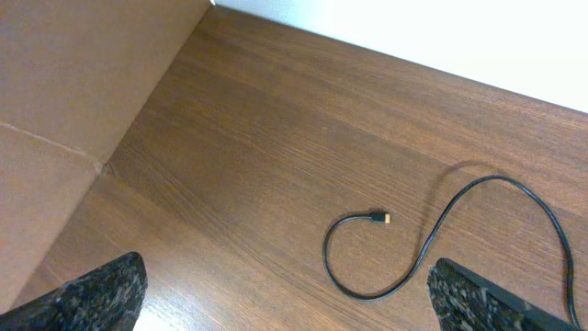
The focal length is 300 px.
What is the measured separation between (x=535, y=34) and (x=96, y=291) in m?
0.493

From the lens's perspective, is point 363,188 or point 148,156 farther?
point 148,156

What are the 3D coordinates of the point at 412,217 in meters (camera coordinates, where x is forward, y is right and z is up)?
(0.440, 0.173, -0.075)

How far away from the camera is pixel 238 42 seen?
24.28 inches

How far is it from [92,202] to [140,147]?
0.458 ft

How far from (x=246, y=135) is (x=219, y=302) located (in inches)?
11.09

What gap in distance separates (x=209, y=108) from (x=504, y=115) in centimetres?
50.7

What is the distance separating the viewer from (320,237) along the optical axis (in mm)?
461

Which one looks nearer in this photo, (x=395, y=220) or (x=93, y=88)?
(x=395, y=220)

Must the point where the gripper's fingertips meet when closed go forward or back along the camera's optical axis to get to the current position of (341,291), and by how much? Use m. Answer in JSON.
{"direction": "forward", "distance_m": 0.335}

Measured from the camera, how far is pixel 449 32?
426 mm

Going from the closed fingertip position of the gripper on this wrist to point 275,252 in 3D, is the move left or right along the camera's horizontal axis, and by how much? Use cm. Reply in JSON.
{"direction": "left", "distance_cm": 3.0}

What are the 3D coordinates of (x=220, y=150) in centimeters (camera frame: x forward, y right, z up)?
(54.8, -13.6, 2.9)

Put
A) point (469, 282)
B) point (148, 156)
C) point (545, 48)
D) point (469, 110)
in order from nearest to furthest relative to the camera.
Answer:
point (469, 282) → point (545, 48) → point (469, 110) → point (148, 156)

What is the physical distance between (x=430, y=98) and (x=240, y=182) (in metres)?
0.348

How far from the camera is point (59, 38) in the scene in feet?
1.460

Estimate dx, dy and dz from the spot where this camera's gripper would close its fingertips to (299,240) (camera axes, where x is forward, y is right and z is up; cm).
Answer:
(37.1, 0.7, -8.2)

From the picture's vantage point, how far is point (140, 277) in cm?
9.1

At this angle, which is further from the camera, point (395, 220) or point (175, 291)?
point (175, 291)

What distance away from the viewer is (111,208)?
0.562 metres

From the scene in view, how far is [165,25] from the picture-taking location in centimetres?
58.9

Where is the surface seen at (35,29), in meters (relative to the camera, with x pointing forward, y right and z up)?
(0.417, -0.366, 0.192)

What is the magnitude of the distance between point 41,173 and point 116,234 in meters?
0.158

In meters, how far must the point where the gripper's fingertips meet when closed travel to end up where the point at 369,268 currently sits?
0.372

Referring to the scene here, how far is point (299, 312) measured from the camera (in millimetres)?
435

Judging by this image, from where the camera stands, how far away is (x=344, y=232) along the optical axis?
45.5 cm

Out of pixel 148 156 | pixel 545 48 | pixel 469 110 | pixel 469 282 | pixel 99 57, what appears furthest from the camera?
pixel 148 156
